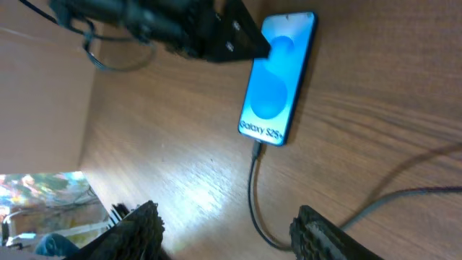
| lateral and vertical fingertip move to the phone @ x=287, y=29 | 7 centimeters to the right and 6 centimeters up |
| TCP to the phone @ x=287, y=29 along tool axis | 24 centimeters |
